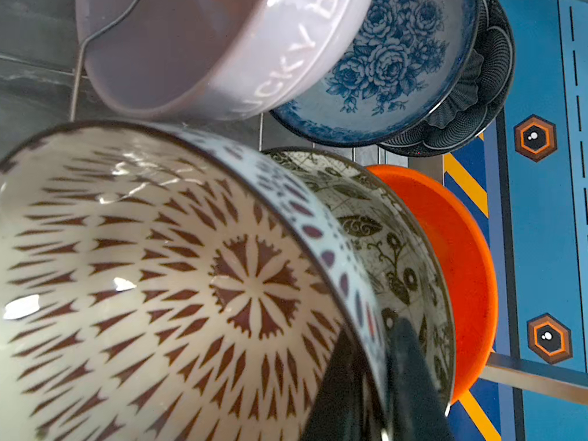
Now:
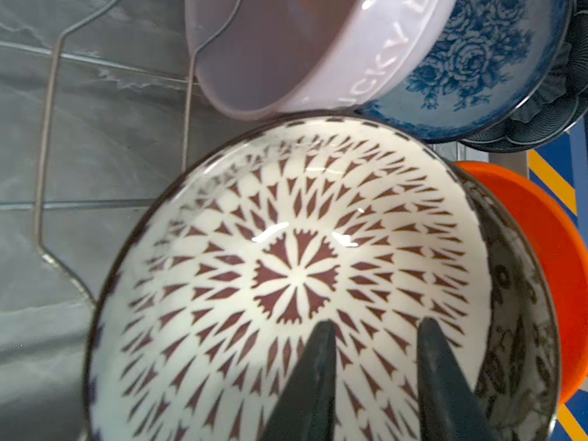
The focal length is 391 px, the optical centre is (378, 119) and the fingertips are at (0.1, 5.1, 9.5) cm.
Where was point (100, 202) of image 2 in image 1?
out of view
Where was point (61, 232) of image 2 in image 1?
out of view
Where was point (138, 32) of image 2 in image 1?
[7, 16]
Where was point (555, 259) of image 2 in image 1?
[460, 260]
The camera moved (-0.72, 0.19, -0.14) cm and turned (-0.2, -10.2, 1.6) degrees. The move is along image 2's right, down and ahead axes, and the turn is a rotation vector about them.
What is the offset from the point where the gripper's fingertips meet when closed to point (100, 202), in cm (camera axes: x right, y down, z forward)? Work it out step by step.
In image 1: out of view, so can't triangulate
Estimated depth ≈ 15.2 cm
Right of the camera ≈ -10.8 cm
Down from the camera ≈ 3.0 cm
Offset = (right, down, depth) − fingertips = (-10.8, 3.0, 15.2) − (0.1, 5.1, 9.5) = (-10.9, -2.1, 5.7) cm
Between the fingers? no
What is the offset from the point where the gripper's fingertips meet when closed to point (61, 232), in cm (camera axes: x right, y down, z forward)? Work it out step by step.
In image 1: out of view, so can't triangulate
Estimated depth ≈ 14.2 cm
Right of the camera ≈ -11.5 cm
Down from the camera ≈ 3.9 cm
Offset = (right, down, depth) − fingertips = (-11.5, 3.9, 14.2) − (0.1, 5.1, 9.5) = (-11.6, -1.2, 4.7) cm
Between the fingers? no
